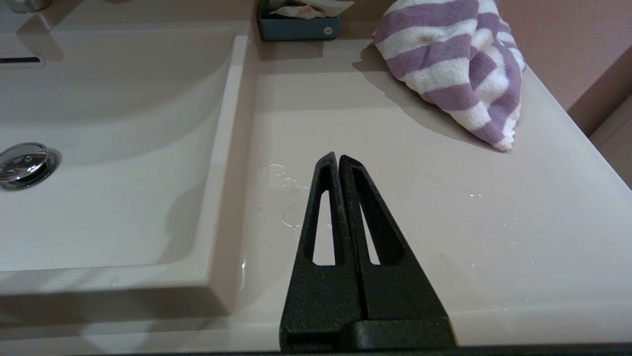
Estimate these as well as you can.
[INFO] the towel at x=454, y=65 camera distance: 32 centimeters.
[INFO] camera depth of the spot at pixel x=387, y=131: 35 centimeters.
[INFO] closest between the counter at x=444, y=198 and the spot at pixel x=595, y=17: The counter at x=444, y=198.
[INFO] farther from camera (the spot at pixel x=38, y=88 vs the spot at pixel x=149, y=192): The spot at pixel x=38, y=88.
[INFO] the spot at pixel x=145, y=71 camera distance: 39 centimeters.
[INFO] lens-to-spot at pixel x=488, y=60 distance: 33 centimeters.
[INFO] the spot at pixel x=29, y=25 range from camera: 40 centimeters.
